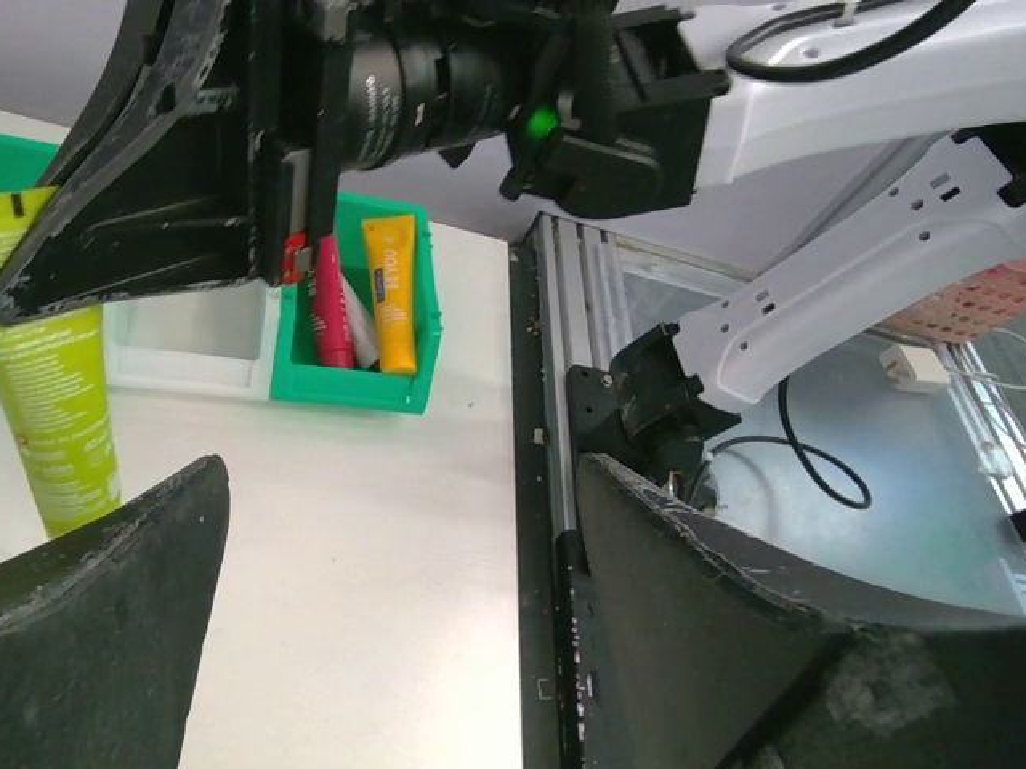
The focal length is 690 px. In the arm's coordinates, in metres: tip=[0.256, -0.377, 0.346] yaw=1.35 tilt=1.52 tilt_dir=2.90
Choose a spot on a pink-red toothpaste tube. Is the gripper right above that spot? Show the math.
Pink-red toothpaste tube: pixel (324, 287)
Where the gripper would land: (266, 739)
Offset right in the picture ≈ 0.004 m
Offset up in the picture ≈ 0.316 m
Picture right, in the arm's axes = (cos(yaw), sin(yaw)) = (cos(1.35), sin(1.35)) = (0.219, 0.976)
Picture up, in the arm's axes = (-sin(yaw), cos(yaw)) = (-0.976, 0.219)
Move = offset right × picture right + offset up × picture up = 0.004 × (0.219, 0.976) + 0.316 × (-0.976, 0.219) = (-0.308, 0.073) m
Goal = tip + move = (0.256, -0.377) + (-0.308, 0.073) = (-0.052, -0.304) m
Length of the move = √((-0.308)² + 0.073²) = 0.317 m
Lined up (within 0.02 m)? 0.317 ≥ 0.02, so no
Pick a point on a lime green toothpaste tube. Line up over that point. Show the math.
Lime green toothpaste tube: pixel (40, 353)
Where the gripper would land: (266, 739)
Offset right in the picture ≈ -0.101 m
Offset up in the picture ≈ 0.061 m
Picture right, in the arm's axes = (cos(yaw), sin(yaw)) = (cos(1.35), sin(1.35)) = (0.219, 0.976)
Picture up, in the arm's axes = (-sin(yaw), cos(yaw)) = (-0.976, 0.219)
Move = offset right × picture right + offset up × picture up = -0.101 × (0.219, 0.976) + 0.061 × (-0.976, 0.219) = (-0.082, -0.085) m
Goal = tip + move = (0.256, -0.377) + (-0.082, -0.085) = (0.174, -0.462) m
Length of the move = √((-0.082)² + (-0.085)²) = 0.118 m
Already lined up (within 0.02 m)? 0.118 ≥ 0.02, so no
